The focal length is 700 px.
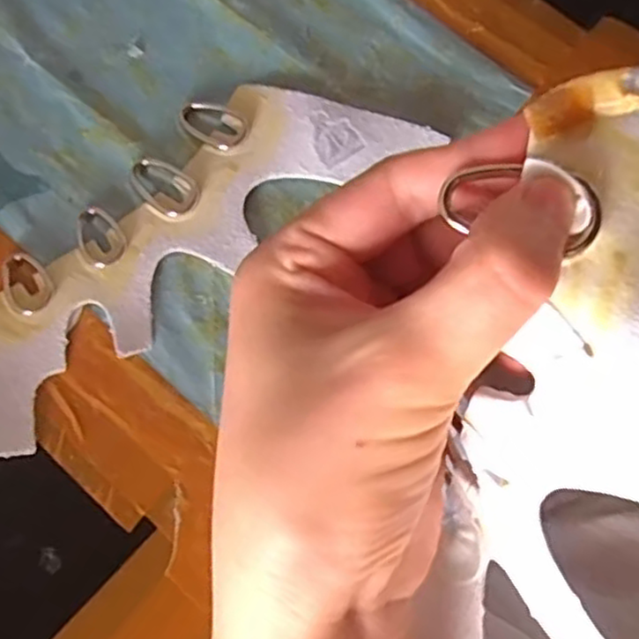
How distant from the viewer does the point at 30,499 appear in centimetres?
27.1

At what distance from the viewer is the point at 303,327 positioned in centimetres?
15.7

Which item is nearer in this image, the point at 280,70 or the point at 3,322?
the point at 3,322

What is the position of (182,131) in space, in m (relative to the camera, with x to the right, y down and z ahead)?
(-0.060, -0.083, 0.309)

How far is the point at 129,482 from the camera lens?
27.3 cm

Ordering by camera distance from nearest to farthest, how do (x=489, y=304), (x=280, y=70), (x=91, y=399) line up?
(x=489, y=304) → (x=91, y=399) → (x=280, y=70)

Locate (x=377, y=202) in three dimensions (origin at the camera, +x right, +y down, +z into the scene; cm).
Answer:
(1.4, -2.7, 16.3)

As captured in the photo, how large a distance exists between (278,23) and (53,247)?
5.71 inches

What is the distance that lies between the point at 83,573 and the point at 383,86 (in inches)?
9.36

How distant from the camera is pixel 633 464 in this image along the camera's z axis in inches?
5.69

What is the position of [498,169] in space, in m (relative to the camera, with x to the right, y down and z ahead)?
(0.039, -0.033, 0.152)

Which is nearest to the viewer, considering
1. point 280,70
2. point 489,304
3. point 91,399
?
point 489,304

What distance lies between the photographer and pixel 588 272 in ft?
0.49

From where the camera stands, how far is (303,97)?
0.31 meters

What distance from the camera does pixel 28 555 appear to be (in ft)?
0.88

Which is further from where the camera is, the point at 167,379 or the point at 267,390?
the point at 167,379

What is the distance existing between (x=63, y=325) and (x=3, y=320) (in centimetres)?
2.4

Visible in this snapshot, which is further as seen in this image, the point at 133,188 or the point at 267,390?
the point at 133,188

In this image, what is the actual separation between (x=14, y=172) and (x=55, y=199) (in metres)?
0.02

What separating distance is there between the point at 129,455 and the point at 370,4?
23.0cm

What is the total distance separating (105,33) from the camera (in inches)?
12.76

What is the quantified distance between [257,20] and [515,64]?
121 millimetres

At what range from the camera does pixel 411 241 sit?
176mm
